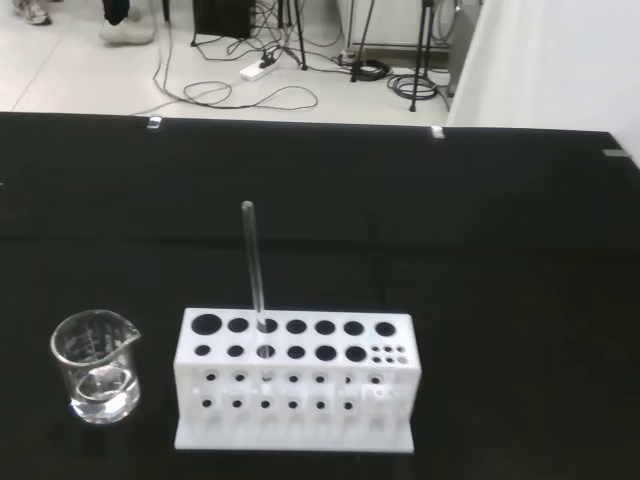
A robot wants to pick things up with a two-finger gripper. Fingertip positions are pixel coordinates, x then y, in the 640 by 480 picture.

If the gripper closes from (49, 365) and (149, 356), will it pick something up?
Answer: Yes

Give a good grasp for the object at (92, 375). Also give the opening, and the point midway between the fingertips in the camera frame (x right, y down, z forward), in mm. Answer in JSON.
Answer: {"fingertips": [[49, 370], [148, 341]], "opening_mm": 90, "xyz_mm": [-210, 109, 581]}

